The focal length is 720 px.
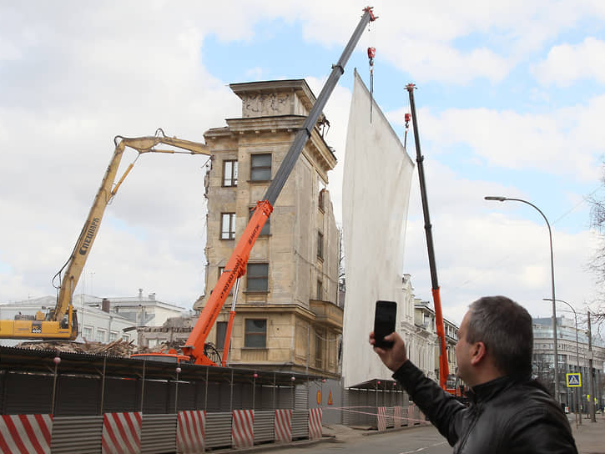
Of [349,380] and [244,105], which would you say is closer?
[349,380]

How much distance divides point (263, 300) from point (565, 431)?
135 ft

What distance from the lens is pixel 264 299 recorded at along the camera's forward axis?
4306 cm

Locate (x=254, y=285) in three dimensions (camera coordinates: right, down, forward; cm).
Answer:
(-292, 350, 4359)

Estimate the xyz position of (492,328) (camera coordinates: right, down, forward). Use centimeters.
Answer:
(66, 35, 251)

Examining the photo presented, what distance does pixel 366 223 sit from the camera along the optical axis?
10.1 meters

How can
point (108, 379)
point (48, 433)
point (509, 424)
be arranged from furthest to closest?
1. point (108, 379)
2. point (48, 433)
3. point (509, 424)

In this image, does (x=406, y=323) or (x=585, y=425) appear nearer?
(x=585, y=425)

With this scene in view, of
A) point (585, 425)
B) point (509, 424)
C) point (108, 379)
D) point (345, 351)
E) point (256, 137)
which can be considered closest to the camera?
point (509, 424)

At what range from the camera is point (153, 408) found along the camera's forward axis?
67.9ft

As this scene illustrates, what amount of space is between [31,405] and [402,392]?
43.3 m

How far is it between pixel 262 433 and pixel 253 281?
61.2 ft

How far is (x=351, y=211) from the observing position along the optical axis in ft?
31.9

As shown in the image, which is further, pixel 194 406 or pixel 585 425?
pixel 585 425

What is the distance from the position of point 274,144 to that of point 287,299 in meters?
9.42

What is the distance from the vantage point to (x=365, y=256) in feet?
32.4

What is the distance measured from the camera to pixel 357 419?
42.2 meters

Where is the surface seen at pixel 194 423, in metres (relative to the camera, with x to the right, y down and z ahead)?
(-3.16, 5.73, 21.04)

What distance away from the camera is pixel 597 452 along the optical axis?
23.6m

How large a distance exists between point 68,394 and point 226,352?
11.0 metres

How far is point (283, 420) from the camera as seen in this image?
27061 mm

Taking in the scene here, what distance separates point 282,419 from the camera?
2698 centimetres

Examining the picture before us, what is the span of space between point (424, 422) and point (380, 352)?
5069 centimetres
